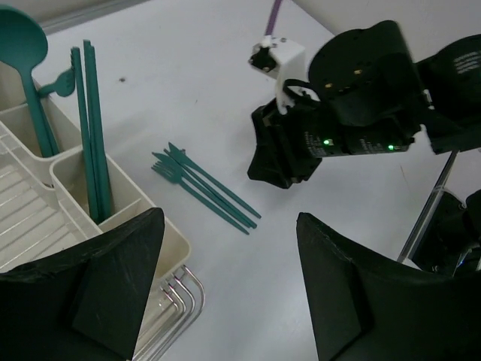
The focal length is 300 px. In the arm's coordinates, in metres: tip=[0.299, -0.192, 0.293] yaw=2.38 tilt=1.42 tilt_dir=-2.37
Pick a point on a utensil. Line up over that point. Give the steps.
Utensil: at (24, 47)
Spot straight below the gripper: (180, 300)
Error right in the image: about -0.157 m
Error up in the image: about 0.144 m
Image right, in the arm's axes = (cos(yaw), sin(yaw)) = (cos(2.38), sin(2.38)) = (-0.724, 0.690)
Image up, in the arm's axes = (-sin(yaw), cos(yaw)) = (-0.690, -0.724)
Move = error right * image right + error up * image up = -0.157 * (-0.724, 0.690) + 0.144 * (-0.690, -0.724) = (0.014, -0.213) m
New position = tip + move = (0.299, -0.192) + (0.014, -0.213) = (0.313, -0.405) m
Distance to move = sqrt(0.014^2 + (-0.213)^2) = 0.213 m
Lined up to begin with (within 0.02 m)? 0.213 >= 0.02, so no
